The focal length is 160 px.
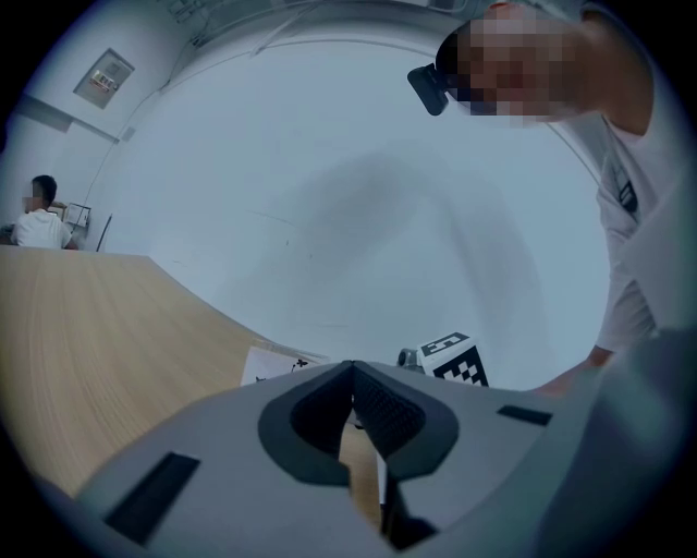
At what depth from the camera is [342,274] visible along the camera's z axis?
39.6cm

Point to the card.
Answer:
(271, 365)

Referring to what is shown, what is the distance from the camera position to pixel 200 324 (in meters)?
0.337

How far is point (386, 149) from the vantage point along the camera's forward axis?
0.379 meters

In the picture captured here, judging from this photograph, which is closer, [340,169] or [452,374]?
[452,374]

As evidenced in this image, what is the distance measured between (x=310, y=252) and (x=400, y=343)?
32.4 cm

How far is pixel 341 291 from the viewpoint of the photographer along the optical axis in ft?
1.306

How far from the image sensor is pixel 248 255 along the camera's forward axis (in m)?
0.411

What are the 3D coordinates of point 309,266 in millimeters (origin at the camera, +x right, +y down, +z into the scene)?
(-97, -33, 400)

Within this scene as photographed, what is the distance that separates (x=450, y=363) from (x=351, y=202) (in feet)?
1.267

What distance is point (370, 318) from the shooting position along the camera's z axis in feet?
1.300

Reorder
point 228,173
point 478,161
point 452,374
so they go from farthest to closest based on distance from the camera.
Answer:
point 228,173 → point 478,161 → point 452,374

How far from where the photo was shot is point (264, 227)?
1.329 ft

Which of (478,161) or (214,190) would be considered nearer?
(478,161)

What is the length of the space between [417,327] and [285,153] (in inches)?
24.07

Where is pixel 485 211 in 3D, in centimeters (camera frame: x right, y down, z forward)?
(38.4, -19.2, 36.6)

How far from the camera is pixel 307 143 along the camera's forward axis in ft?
1.285

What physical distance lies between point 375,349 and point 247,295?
0.373 metres
